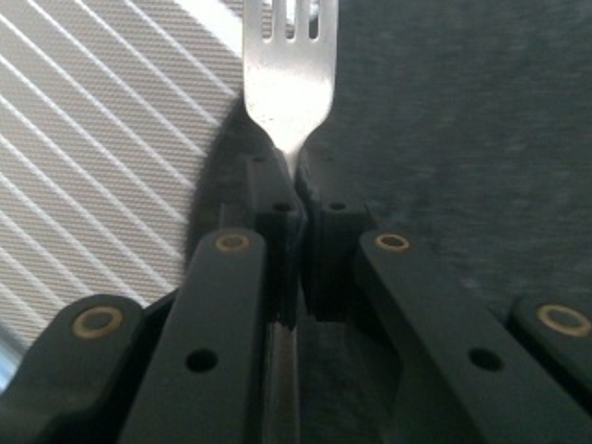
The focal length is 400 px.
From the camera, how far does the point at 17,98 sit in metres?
0.153

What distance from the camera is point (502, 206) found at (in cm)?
14.9

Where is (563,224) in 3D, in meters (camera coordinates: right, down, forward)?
(0.094, 0.001, 0.149)

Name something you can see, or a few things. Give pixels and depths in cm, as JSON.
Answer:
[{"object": "metal fork", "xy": [289, 71], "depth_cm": 11.3}, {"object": "dark plate", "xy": [481, 158], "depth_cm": 14.6}]

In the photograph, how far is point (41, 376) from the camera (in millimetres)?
51

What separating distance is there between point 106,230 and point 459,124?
140 millimetres

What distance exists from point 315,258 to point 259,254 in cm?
1.6

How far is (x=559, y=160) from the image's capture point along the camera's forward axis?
0.145 m

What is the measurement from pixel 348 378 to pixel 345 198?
0.088 meters

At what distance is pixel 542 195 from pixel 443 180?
1.37 inches

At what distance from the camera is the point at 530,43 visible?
0.449 feet

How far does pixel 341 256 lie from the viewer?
3.46 inches

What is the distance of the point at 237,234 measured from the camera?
0.274ft

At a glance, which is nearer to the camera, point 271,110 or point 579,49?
point 271,110

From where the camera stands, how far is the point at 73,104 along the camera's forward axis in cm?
15.4

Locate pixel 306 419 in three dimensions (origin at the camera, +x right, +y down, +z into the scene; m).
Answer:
(0.004, 0.074, 0.152)

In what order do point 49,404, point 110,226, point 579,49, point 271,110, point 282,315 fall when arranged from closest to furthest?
point 49,404, point 282,315, point 271,110, point 579,49, point 110,226

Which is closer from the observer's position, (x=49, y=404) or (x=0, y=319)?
(x=49, y=404)
